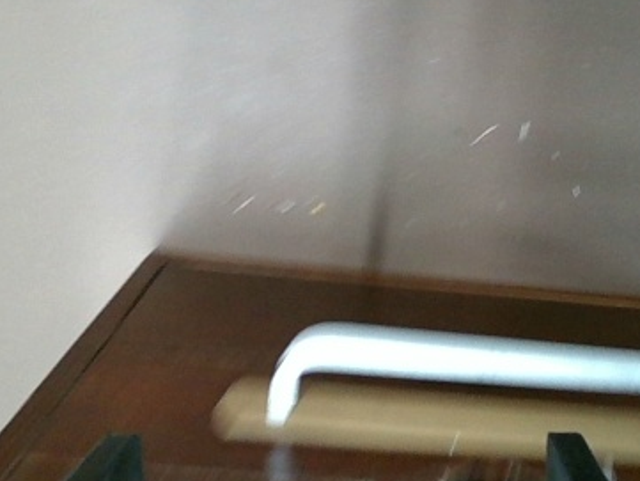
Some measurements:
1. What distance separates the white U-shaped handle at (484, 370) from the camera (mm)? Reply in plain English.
I'd estimate 251 millimetres.
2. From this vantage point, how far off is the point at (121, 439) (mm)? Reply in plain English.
Estimated at 154 millimetres.
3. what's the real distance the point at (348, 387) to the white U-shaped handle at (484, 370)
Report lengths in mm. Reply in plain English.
approx 53 millimetres
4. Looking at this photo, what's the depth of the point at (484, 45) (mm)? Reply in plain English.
About 358 millimetres.
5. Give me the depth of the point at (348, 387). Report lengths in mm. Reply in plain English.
It's 269 millimetres away.
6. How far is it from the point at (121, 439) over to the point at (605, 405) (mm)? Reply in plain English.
approx 195 millimetres
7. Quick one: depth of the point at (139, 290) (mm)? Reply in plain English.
364 millimetres.
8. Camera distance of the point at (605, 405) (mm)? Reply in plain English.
269 millimetres, roughly.
